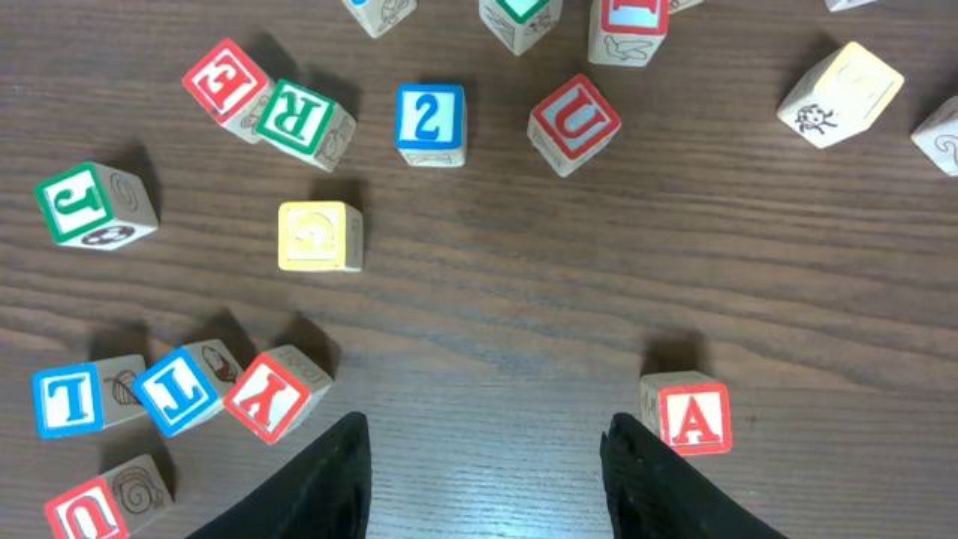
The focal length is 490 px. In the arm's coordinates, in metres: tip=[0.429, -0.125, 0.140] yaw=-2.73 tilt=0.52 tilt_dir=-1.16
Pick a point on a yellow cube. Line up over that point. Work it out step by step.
Yellow cube: at (321, 225)
Spot straight below the gripper: (480, 358)
Gap right in the picture ≈ -0.070 m
Gap up in the picture ≈ 0.061 m
Picture right, in the arm's axes = (cos(yaw), sin(yaw)) = (cos(-2.73), sin(-2.73)) = (-0.916, -0.400)
Picture up, in the arm's axes = (-sin(yaw), cos(yaw)) = (0.400, -0.916)
Move = gap right × picture right + gap up × picture up = -0.070 × (-0.916, -0.400) + 0.061 × (0.400, -0.916) = (0.089, -0.028) m
Target = tip + move = (0.429, -0.125) + (0.089, -0.028) = (0.518, -0.153) m
Length of the move = √(0.089² + (-0.028)²) = 0.093 m
Lined up to begin with (within 0.02 m)? 0.093 ≥ 0.02, so no
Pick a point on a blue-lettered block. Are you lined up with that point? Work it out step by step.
Blue-lettered block: at (430, 104)
Spot straight below the gripper: (480, 358)
Gap right in the picture ≈ -0.024 m
Gap up in the picture ≈ 0.116 m
Picture right, in the arm's axes = (cos(yaw), sin(yaw)) = (cos(-2.73), sin(-2.73)) = (-0.916, -0.400)
Picture up, in the arm's axes = (-sin(yaw), cos(yaw)) = (0.400, -0.916)
Move = gap right × picture right + gap up × picture up = -0.024 × (-0.916, -0.400) + 0.116 × (0.400, -0.916) = (0.068, -0.097) m
Target = tip + move = (0.429, -0.125) + (0.068, -0.097) = (0.497, -0.222) m
Length of the move = √(0.068² + (-0.097)²) = 0.118 m
Lined up (within 0.02 m)? 0.118 ≥ 0.02, so no
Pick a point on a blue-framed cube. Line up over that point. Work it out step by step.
Blue-framed cube: at (68, 402)
Spot straight below the gripper: (480, 358)
Gap right in the picture ≈ -0.184 m
Gap up in the picture ≈ -0.018 m
Picture right, in the arm's axes = (cos(yaw), sin(yaw)) = (cos(-2.73), sin(-2.73)) = (-0.916, -0.400)
Picture up, in the arm's axes = (-sin(yaw), cos(yaw)) = (0.400, -0.916)
Move = gap right × picture right + gap up × picture up = -0.184 × (-0.916, -0.400) + (-0.018) × (0.400, -0.916) = (0.161, 0.090) m
Target = tip + move = (0.429, -0.125) + (0.161, 0.090) = (0.590, -0.035) m
Length of the move = √(0.161² + 0.090²) = 0.184 m
Lined up to begin with (within 0.02 m)? 0.184 ≥ 0.02, so no
